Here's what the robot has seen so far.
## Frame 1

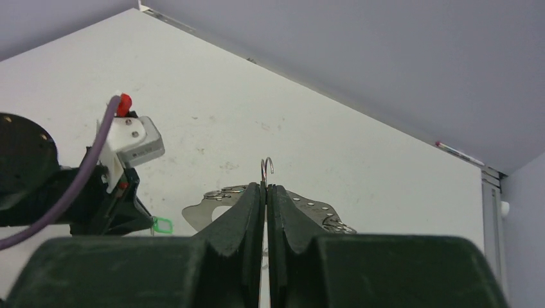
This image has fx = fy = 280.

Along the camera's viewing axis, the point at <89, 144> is 52.9cm out.
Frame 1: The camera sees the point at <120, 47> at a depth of 73.6cm.
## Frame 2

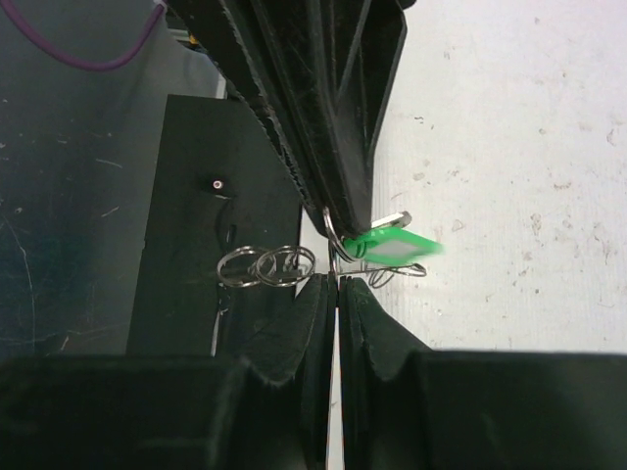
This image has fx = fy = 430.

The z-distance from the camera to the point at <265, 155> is 39.7cm.
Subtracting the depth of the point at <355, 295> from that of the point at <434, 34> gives 32.1cm.
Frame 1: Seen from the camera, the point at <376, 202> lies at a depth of 56.6cm.
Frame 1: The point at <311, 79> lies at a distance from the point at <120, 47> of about 52.5cm.
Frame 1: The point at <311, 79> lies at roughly 79.9cm from the camera.
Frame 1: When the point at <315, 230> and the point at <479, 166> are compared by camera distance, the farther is the point at <479, 166>.
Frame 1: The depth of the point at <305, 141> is 64.1cm.
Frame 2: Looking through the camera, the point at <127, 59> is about 41.0cm away.
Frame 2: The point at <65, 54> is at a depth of 41.7cm.
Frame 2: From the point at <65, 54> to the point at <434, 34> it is 36.6cm.
